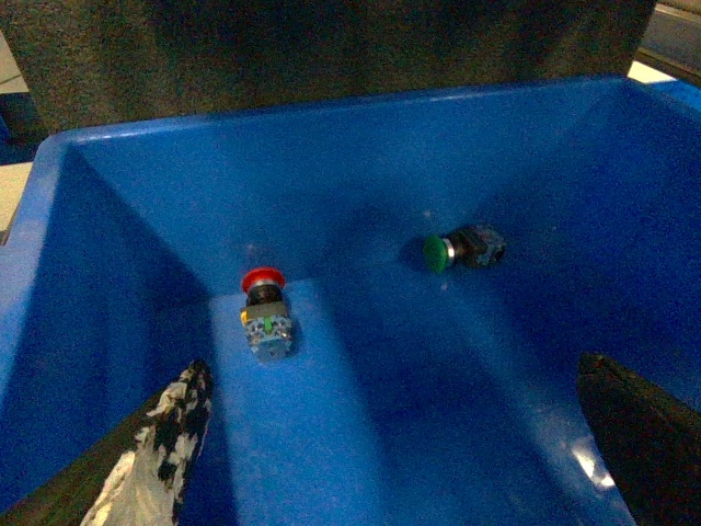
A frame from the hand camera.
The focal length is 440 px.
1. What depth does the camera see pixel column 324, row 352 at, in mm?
365
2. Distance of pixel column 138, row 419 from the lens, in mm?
77
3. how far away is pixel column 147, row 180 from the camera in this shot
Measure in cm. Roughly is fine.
31
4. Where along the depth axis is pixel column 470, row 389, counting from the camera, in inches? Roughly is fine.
14
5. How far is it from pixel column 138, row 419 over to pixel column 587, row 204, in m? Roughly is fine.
0.46
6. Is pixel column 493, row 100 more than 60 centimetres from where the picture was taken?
No
